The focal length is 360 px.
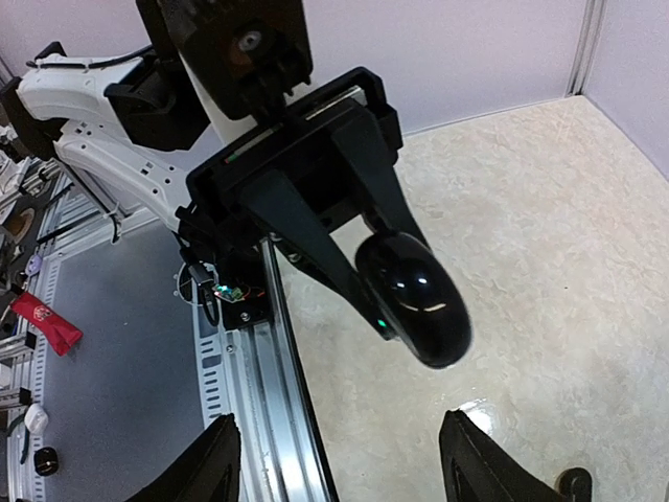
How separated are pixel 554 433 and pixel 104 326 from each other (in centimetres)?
65.1

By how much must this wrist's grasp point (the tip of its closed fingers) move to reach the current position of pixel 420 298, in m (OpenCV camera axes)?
(0.022, -0.039, 0.001)

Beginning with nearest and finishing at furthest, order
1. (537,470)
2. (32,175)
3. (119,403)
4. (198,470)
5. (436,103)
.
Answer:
(198,470), (537,470), (119,403), (436,103), (32,175)

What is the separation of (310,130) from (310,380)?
1.081 ft

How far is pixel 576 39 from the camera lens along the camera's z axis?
534 millimetres

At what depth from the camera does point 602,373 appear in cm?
33.0

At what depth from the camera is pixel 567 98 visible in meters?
0.600

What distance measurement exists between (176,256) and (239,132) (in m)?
0.449

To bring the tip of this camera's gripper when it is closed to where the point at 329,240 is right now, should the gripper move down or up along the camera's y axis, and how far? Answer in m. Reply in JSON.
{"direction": "up", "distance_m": 0.056}

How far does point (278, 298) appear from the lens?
1.532 ft

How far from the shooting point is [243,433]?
0.374 metres

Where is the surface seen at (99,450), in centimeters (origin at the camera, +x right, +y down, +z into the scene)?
(-33.7, 28.6, 37.6)

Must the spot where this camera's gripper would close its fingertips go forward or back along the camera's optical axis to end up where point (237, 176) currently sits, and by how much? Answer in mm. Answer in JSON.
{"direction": "forward", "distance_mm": 46}

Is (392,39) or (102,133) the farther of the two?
(392,39)

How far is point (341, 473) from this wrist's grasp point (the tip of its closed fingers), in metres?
0.307

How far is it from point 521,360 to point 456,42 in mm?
504

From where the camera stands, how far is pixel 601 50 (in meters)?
0.515

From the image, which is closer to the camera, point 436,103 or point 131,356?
point 131,356

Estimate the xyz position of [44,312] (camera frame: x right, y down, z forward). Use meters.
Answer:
(-0.542, 0.116, 0.502)

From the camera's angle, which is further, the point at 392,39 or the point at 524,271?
the point at 392,39

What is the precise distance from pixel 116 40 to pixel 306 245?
0.479 meters

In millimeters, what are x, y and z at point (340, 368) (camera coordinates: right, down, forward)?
(5, 139, 402)

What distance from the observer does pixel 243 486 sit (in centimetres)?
33.8

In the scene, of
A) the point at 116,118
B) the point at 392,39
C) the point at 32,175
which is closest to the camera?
the point at 116,118

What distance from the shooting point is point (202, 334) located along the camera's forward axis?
0.454 m

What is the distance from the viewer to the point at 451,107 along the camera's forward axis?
62.9 centimetres

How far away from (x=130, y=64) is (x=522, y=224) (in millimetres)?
508
